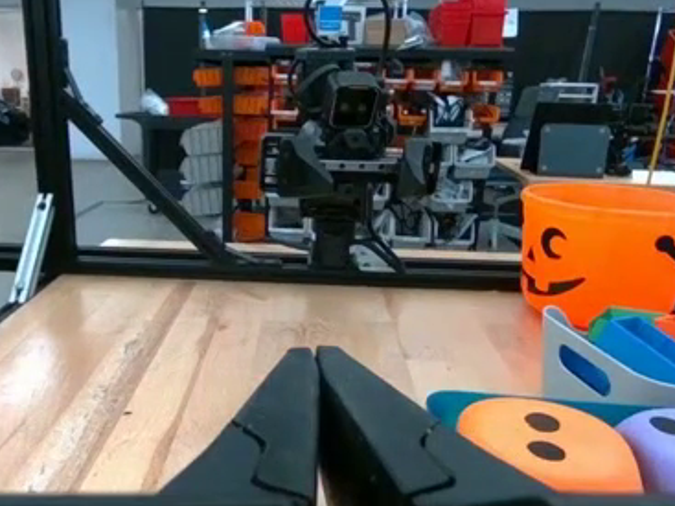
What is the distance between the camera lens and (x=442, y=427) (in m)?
0.074

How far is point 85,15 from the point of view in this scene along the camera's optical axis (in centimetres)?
437.9

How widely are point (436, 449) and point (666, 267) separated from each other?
0.618 metres

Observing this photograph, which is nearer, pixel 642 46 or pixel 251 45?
pixel 251 45

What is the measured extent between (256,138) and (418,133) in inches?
32.28

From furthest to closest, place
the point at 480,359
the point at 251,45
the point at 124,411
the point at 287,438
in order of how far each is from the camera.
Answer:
1. the point at 251,45
2. the point at 480,359
3. the point at 124,411
4. the point at 287,438

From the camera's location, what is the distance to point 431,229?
2356 millimetres

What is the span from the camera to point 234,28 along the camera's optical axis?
265.9 centimetres

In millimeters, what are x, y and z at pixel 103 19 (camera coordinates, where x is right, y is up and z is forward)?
(-1795, 1799, 4386)

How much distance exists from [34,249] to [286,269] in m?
0.307

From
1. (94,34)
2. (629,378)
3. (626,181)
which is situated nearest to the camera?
(629,378)

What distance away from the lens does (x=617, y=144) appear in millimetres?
2326

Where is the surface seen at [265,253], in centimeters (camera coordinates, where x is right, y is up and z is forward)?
(-9.9, 0.0, 80.2)

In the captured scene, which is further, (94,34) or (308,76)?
(94,34)

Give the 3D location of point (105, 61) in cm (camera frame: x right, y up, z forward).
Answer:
(-180.6, 149.4, 444.7)

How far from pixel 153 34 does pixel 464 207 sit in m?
2.985

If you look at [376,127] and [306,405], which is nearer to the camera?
[306,405]

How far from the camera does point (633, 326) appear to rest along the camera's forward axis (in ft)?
1.365

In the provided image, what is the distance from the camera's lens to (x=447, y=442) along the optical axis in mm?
70

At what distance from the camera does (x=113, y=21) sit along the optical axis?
4393 millimetres

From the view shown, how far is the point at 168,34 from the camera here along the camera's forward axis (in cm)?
421.2

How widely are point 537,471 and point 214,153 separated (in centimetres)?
272.7

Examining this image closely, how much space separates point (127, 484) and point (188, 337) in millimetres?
225
